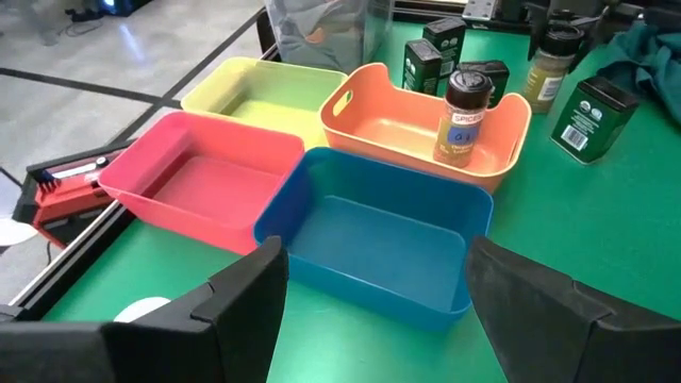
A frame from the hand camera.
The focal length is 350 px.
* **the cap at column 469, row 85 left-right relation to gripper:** right
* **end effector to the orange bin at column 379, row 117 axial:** 15 inches
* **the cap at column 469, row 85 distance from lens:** 14 inches
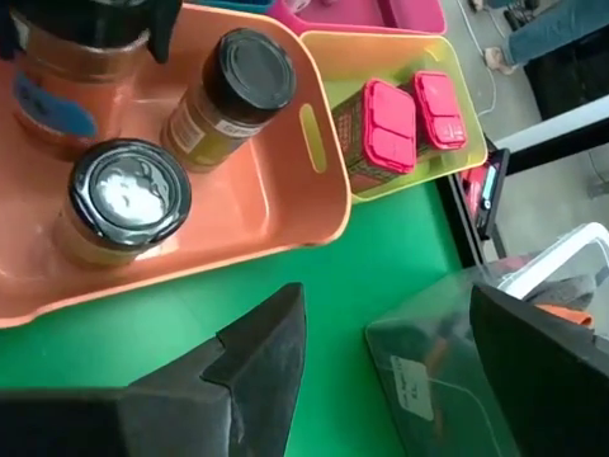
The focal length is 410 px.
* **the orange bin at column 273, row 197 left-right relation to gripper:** left
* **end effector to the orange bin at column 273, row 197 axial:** 8 inches
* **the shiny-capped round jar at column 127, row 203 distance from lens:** 6 inches
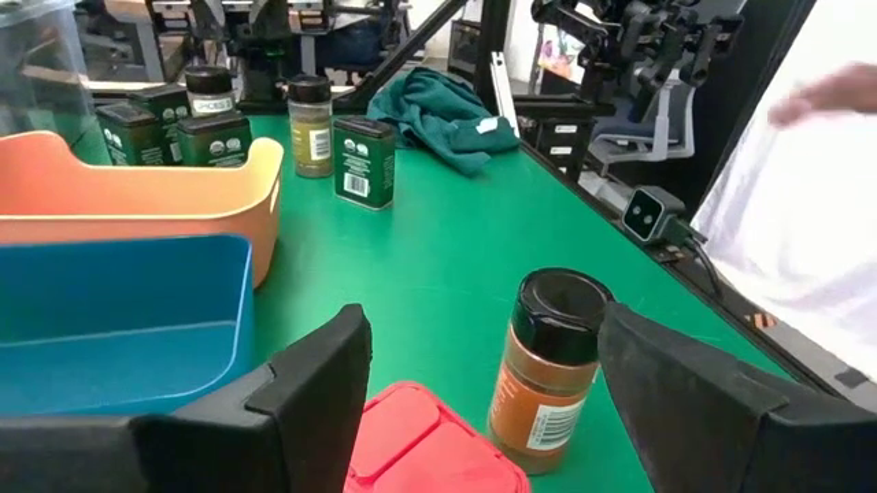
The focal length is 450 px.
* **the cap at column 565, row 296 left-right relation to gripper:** right
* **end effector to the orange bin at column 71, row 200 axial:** 11 inches
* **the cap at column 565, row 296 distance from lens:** 8 inches
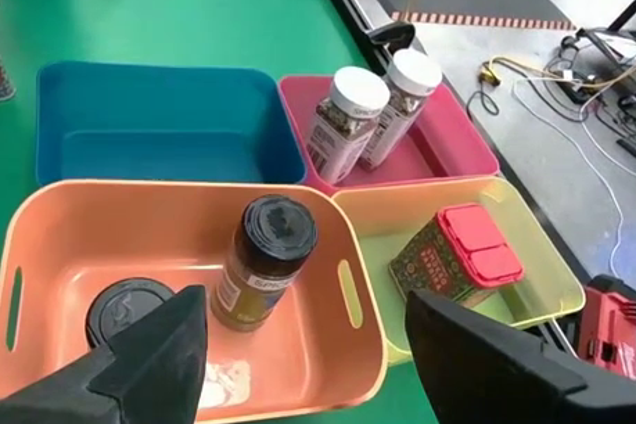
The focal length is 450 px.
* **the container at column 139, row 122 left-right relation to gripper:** left
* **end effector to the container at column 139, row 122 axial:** 12 inches
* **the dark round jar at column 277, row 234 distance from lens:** 10 inches
